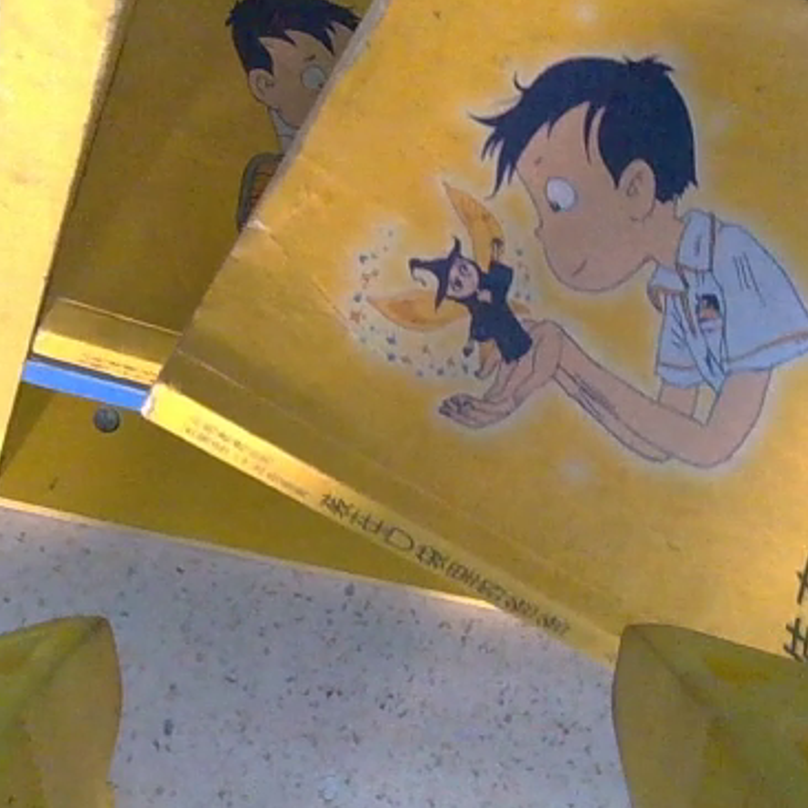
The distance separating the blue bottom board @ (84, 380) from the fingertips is 11.2 centimeters.
